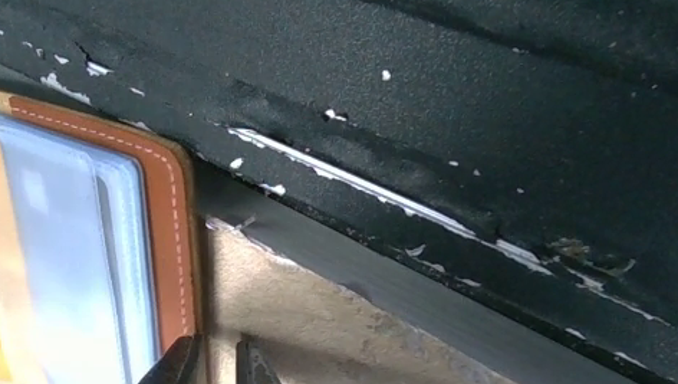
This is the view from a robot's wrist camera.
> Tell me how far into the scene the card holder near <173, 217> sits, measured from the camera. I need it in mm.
129
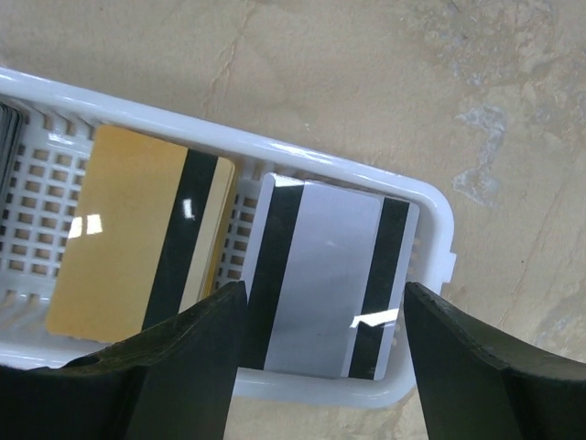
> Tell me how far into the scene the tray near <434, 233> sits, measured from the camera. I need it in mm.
181
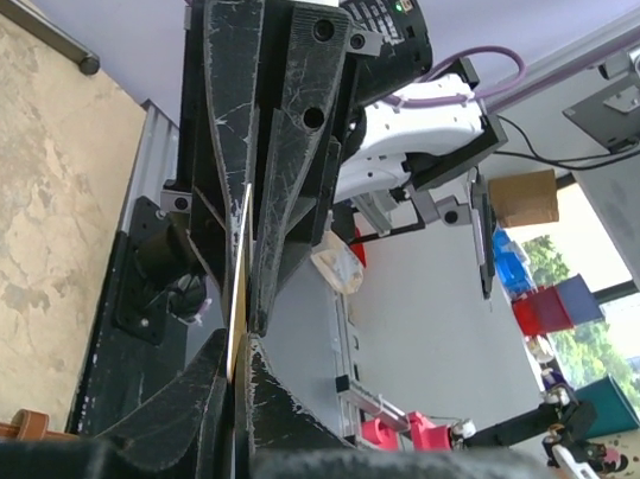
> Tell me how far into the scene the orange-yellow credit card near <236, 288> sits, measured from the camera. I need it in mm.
154
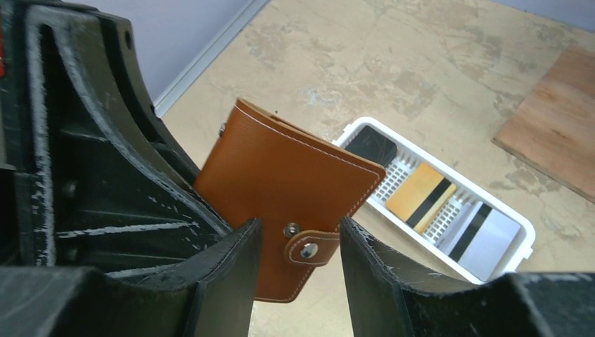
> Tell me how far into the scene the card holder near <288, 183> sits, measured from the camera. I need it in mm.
138
